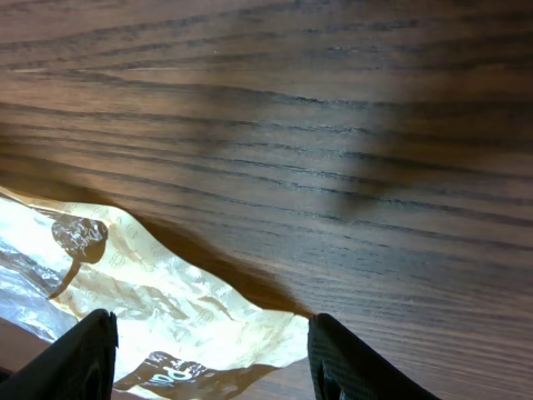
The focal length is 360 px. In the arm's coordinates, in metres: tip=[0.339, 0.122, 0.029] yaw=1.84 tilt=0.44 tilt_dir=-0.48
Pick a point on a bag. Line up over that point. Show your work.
Bag: pixel (49, 260)
Spot straight below the gripper: (253, 234)
Offset right in the image: about -0.075 m
Offset up in the image: about -0.022 m
Image right, in the arm's axes = (cos(yaw), sin(yaw)) = (cos(1.84), sin(1.84)) = (-0.266, 0.964)
Image up, in the arm's axes = (-sin(yaw), cos(yaw)) = (-0.964, -0.266)
Move = offset right * image right + offset up * image up = -0.075 * (-0.266, 0.964) + (-0.022) * (-0.964, -0.266) = (0.041, -0.066) m
Goal = tip + move = (0.339, 0.122) + (0.041, -0.066) = (0.380, 0.056) m
Distance to move = sqrt(0.041^2 + (-0.066)^2) = 0.078 m
Already lined up (within 0.02 m)? 0.078 >= 0.02, so no
